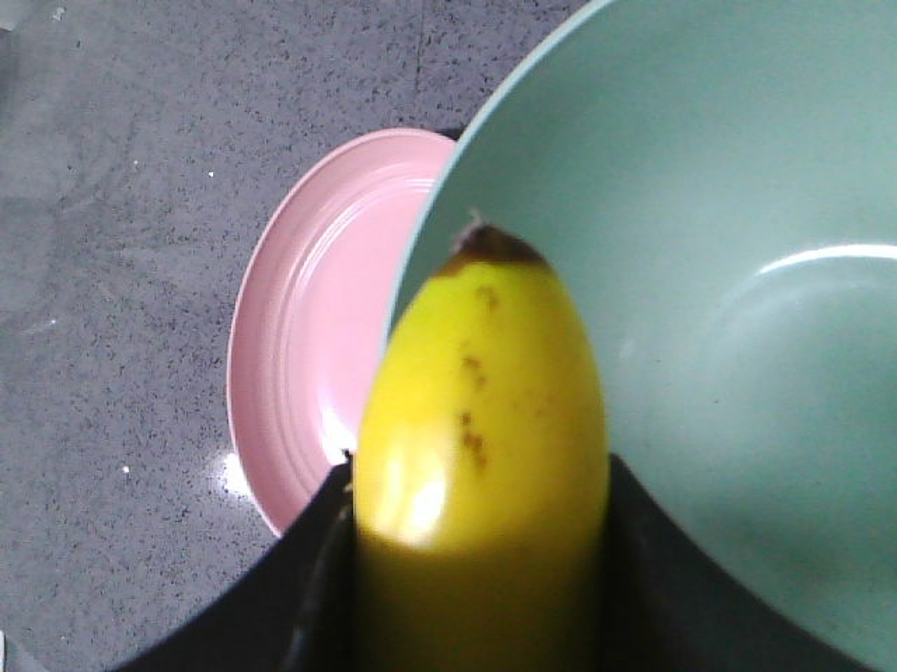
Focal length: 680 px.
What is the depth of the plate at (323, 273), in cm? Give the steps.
True size ≈ 19.1 cm
Opposite edges: (254, 498), (375, 131)
Size in pixels = √((375 - 254)² + (498 - 131)²) = 386 px
Depth = focal length × true size / size in pixels = 680 × 19.1 / 386 = 33.6 cm
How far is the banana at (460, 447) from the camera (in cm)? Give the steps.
True size ≈ 3.5 cm
Opposite edges: (358, 447), (606, 447)
Size in pixels = 606 - 358 = 248 px
Depth = focal length × true size / size in pixels = 680 × 3.5 / 248 = 9.6 cm
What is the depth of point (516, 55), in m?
0.311
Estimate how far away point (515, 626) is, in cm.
8.5
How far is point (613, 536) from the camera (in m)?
0.085
